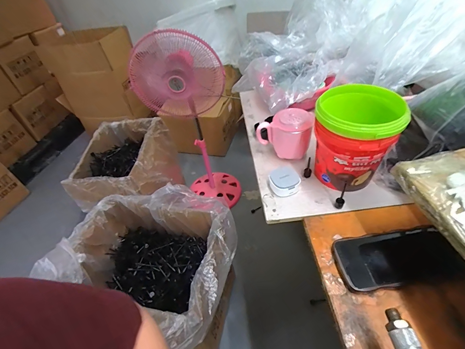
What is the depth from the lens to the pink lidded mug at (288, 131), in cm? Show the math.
Opposite edges: (255, 130), (312, 130)
Actual span across the line of sight ≈ 12.2 cm
Span in pixels = 312 - 255 = 57 px
Focal length ≈ 250 px
Depth = focal length · actual span / span in pixels = 250 · 12.2 / 57 = 53.5 cm
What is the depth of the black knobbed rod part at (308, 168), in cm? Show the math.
Opposite edges: (310, 157), (306, 178)
Actual span across the line of sight ≈ 4.4 cm
Span in pixels = √((310 - 306)² + (178 - 157)²) = 21 px
Depth = focal length · actual span / span in pixels = 250 · 4.4 / 21 = 52.4 cm
